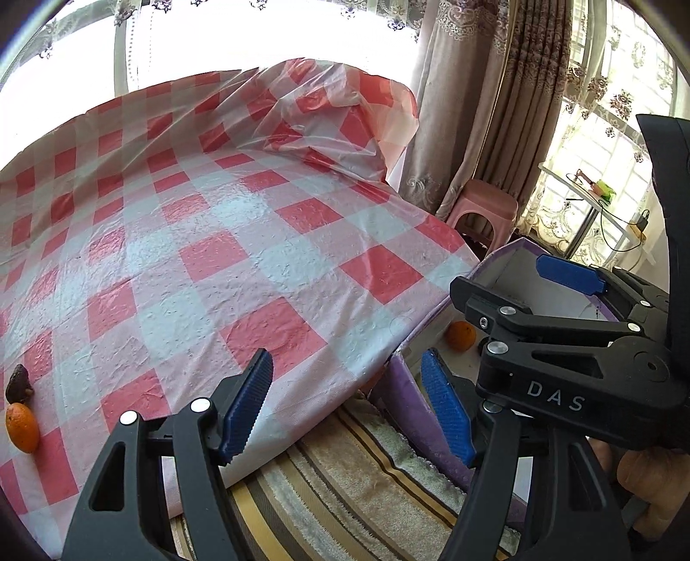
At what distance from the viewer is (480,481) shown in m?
0.044

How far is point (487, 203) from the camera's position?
0.984 metres

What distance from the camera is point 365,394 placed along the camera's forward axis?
0.214 metres

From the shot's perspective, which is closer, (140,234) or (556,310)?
(140,234)

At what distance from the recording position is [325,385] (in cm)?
15.7

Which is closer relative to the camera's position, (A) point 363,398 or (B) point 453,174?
(A) point 363,398

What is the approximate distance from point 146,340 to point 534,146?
1.609m

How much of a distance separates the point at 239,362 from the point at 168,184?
1.081 ft

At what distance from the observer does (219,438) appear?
6.3cm

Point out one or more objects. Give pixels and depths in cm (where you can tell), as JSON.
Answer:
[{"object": "checked cloth", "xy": [259, 268], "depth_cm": 22.0}, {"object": "dark fruit", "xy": [18, 384]}, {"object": "striped towel", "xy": [345, 488], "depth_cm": 11.7}]

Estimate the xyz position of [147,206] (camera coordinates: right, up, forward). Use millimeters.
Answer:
(-269, 108, 273)

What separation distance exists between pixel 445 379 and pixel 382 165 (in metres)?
0.305

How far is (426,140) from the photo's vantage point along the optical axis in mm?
905

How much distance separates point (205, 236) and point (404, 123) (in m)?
0.330

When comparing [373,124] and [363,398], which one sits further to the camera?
[373,124]

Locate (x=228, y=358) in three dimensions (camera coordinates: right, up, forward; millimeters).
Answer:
(-79, -48, 160)

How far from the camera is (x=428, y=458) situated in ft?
0.517

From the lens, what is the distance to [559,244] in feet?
4.492
